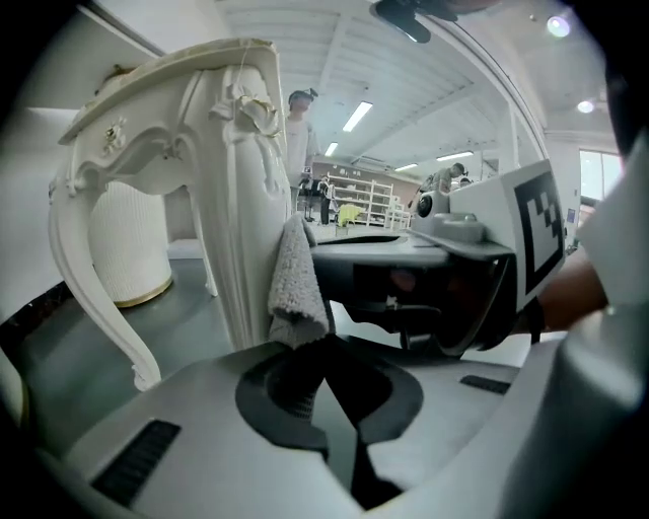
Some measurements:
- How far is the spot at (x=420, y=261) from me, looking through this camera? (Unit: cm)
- About 6.1 cm.
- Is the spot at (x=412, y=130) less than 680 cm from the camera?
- Yes.
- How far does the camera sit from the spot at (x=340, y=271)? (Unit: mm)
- About 75 mm.
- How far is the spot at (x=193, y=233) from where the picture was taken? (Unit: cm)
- About 88.4 cm.
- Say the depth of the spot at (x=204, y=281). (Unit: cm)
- About 51.3 cm.
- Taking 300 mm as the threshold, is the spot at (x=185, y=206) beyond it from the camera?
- Yes.
